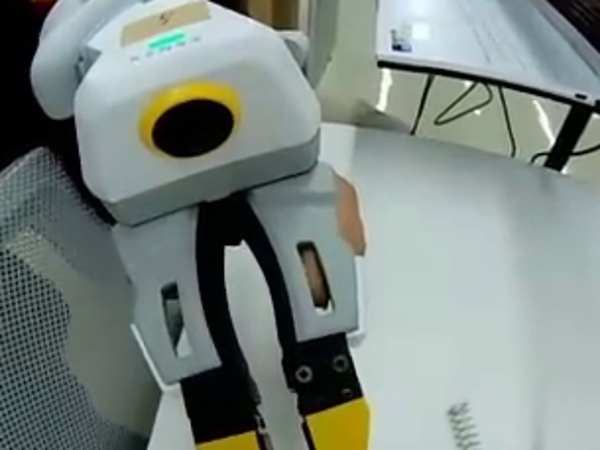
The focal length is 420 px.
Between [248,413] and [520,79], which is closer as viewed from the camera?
[248,413]

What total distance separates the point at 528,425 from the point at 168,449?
26.6 cm

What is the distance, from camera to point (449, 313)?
0.318m

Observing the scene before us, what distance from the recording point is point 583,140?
81.88 inches

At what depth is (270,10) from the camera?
1820 millimetres

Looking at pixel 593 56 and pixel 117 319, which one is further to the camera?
pixel 593 56

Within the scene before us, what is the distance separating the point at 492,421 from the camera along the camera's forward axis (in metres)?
0.255

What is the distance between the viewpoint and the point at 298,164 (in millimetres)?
143

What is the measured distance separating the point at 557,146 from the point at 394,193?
37.2 centimetres

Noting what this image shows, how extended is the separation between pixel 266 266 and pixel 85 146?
7.7cm

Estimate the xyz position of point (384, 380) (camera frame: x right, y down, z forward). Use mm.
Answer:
(61, 109, 278)

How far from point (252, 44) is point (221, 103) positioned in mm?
18

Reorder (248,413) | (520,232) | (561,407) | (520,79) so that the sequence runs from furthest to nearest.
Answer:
(520,232)
(520,79)
(561,407)
(248,413)

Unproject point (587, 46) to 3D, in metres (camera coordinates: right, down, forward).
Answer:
(0.315, -0.230, 0.363)

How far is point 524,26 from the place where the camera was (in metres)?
0.427

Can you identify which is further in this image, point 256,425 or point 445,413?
point 445,413

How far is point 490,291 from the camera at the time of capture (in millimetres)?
334

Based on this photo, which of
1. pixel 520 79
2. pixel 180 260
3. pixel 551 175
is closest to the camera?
pixel 180 260

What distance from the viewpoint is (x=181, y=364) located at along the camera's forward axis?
4.95 inches

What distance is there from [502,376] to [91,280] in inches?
12.16

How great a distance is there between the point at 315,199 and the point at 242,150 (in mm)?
36

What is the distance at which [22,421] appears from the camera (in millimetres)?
184

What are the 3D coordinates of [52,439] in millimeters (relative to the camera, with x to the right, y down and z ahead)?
(-156, 122, 198)
